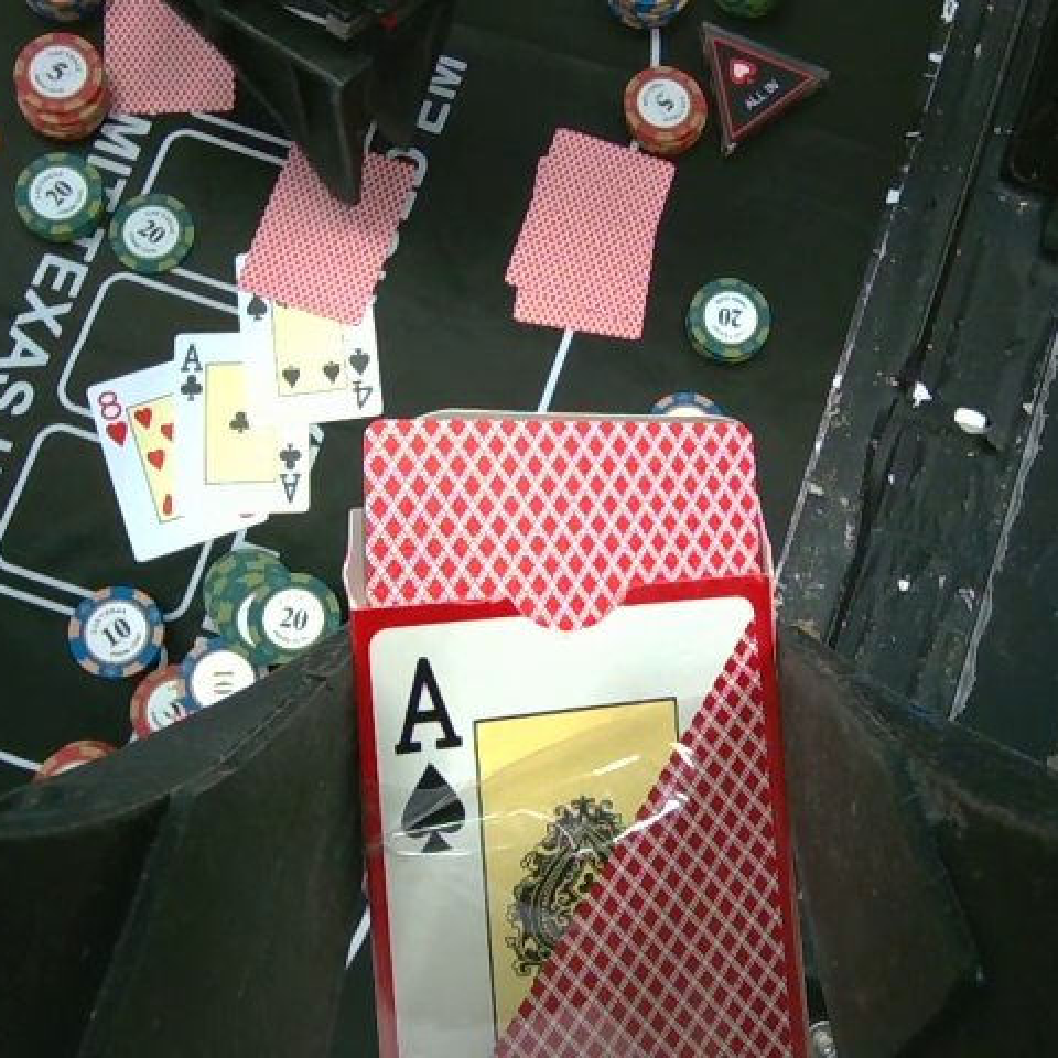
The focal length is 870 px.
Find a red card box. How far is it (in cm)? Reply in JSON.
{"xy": [547, 519], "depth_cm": 13.2}
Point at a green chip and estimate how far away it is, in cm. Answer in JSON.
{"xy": [58, 188], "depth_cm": 40.0}
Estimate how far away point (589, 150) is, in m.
0.43
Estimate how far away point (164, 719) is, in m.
0.38
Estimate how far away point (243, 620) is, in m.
0.37
